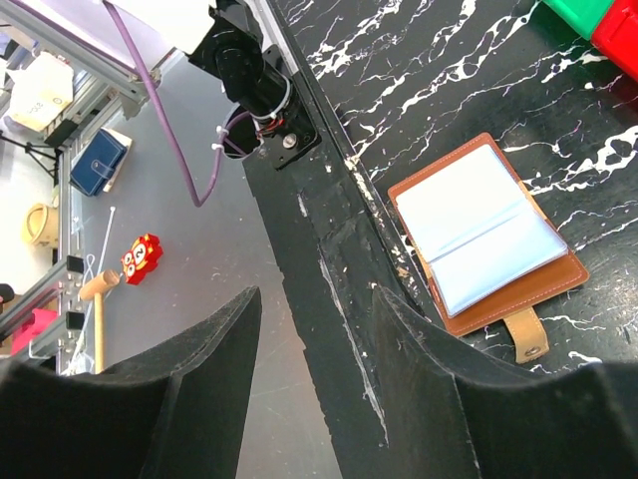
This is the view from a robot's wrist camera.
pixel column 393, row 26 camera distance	44.8 centimeters.
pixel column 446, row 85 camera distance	38.9 centimeters.
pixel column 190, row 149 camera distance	59.9 centimeters.
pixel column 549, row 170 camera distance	31.5 centimeters.
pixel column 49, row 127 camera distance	88.0 centimeters.
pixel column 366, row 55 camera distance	45.8 centimeters.
